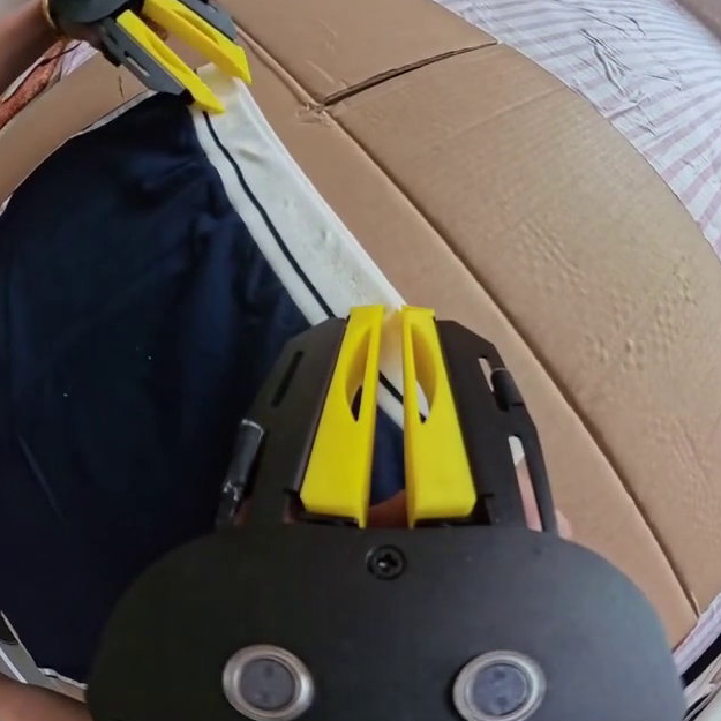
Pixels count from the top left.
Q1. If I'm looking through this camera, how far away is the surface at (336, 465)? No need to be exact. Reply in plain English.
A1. The depth of the surface at (336, 465) is 71 mm.

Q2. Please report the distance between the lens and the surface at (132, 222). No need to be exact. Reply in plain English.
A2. Measured from the camera, the surface at (132, 222) is 181 mm away.

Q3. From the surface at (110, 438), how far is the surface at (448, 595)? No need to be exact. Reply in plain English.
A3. The estimated distance from the surface at (448, 595) to the surface at (110, 438) is 214 mm.

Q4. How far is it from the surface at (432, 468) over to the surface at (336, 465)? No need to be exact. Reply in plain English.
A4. The distance separating the surface at (432, 468) and the surface at (336, 465) is roughly 21 mm.

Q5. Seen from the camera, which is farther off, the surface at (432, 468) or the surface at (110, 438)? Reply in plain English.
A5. Of the surface at (432, 468) and the surface at (110, 438), the one farther from the camera is the surface at (110, 438).

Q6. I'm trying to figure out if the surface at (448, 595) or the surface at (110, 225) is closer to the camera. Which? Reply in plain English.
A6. Checking the surface at (448, 595) against the surface at (110, 225), the one with less depth is the surface at (448, 595).

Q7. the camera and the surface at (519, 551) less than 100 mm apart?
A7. yes

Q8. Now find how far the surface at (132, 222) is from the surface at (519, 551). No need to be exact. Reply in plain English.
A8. The vector from the surface at (519, 551) to the surface at (132, 222) has a length of 263 mm.

